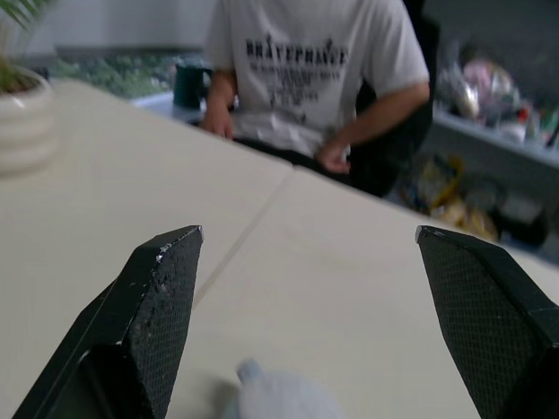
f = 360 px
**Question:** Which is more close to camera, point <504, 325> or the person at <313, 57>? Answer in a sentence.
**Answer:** Measured from the camera, the closer of point <504, 325> and the person at <313, 57> is point <504, 325>.

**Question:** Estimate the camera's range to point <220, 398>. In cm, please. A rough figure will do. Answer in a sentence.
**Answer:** Relative to the camera, point <220, 398> sits at a depth of 21 centimetres.

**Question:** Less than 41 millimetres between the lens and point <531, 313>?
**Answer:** Nope.

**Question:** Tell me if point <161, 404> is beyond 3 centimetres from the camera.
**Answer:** Yep.

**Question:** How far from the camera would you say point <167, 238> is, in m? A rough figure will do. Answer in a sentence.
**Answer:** Along the camera's viewing axis, point <167, 238> is 0.09 metres out.

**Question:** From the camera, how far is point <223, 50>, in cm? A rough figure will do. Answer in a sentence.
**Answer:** Along the camera's viewing axis, point <223, 50> is 95 centimetres out.

